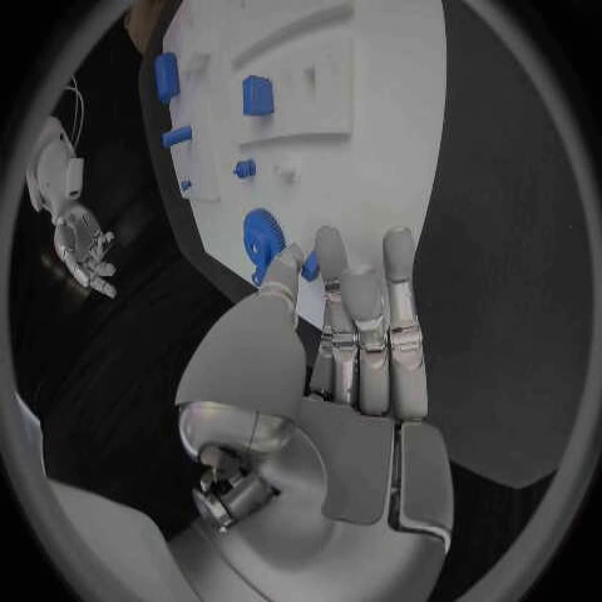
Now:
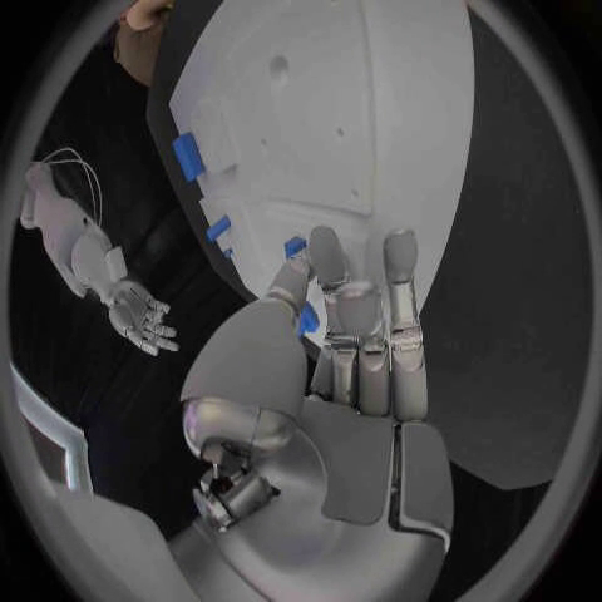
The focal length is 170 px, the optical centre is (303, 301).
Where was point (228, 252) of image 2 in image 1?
[186, 185]
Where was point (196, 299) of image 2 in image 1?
[161, 292]
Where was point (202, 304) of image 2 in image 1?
[167, 297]
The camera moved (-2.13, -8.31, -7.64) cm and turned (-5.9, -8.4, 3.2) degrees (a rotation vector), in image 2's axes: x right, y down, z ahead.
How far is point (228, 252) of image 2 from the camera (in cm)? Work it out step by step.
Match in image 1: (186, 185)
Lens distortion: too large to triangulate
Depth by eye ≈ 28.6 cm
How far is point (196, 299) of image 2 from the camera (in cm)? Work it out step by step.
Match in image 1: (161, 292)
Lens distortion: too large to triangulate
Depth by eye ≈ 105.3 cm
